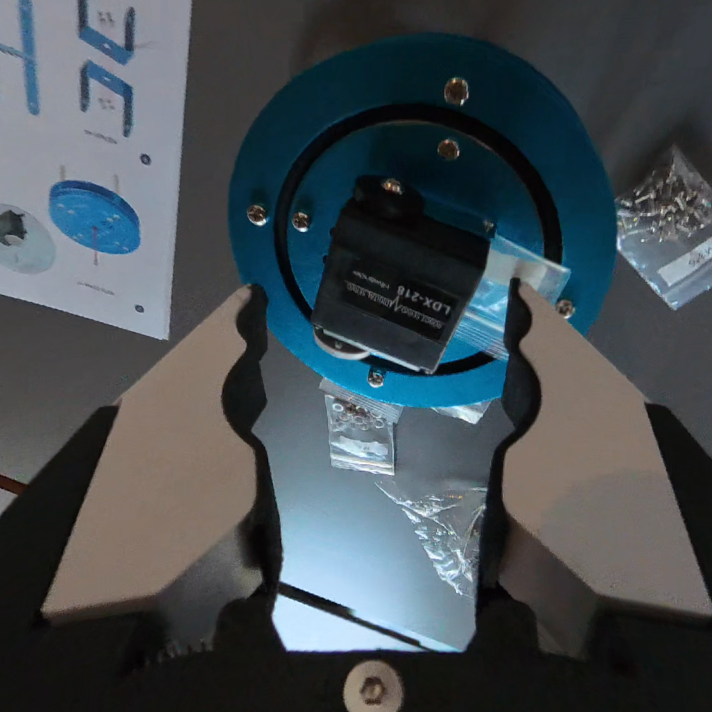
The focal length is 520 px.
How far from the camera would you say the surface at (118, 186) is? -> 25.9 cm.
whether the surface at (571, 203) is farther from the viewer than the surface at (294, 446) -> No.
How far into the scene is the surface at (31, 88), counting from the camera? -> 23.6 cm.
What's the depth of the surface at (147, 432) in this frame? -> 8.8 cm.
The surface at (430, 496) is how far from the camera? -> 33.2 cm.
Distance of the surface at (339, 360) from the lens? -> 19.1 cm.
